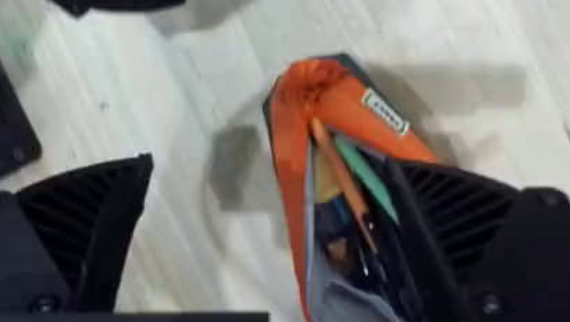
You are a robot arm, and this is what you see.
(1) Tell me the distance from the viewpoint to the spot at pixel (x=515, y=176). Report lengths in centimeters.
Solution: roughly 38.5 centimeters
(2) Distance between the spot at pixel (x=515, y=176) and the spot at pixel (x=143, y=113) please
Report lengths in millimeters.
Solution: roughly 287 millimeters
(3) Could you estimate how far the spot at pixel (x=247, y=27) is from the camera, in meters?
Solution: roughly 0.386 meters
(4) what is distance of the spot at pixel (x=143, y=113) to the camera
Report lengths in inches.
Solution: roughly 16.0 inches
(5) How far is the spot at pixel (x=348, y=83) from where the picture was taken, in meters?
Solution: roughly 0.342 meters
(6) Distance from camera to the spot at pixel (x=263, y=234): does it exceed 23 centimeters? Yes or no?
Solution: yes
